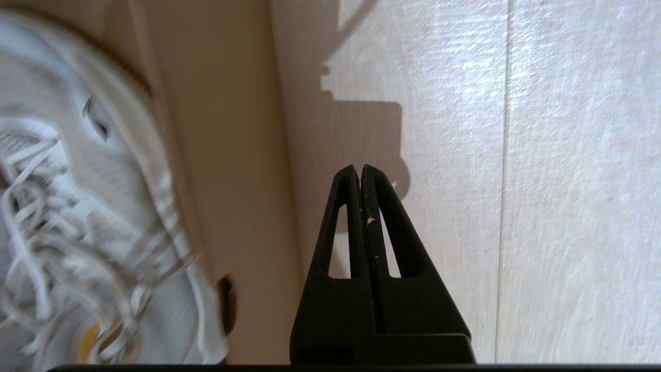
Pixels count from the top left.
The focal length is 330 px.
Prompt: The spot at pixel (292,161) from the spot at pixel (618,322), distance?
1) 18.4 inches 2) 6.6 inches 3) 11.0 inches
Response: 3

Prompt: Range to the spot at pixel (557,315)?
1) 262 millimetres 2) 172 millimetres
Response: 1

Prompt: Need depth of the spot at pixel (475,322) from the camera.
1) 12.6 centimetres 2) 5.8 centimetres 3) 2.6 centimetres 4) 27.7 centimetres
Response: 4

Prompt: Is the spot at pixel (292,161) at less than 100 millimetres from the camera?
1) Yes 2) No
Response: 2

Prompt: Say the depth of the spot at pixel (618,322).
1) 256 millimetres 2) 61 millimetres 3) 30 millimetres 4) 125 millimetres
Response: 1

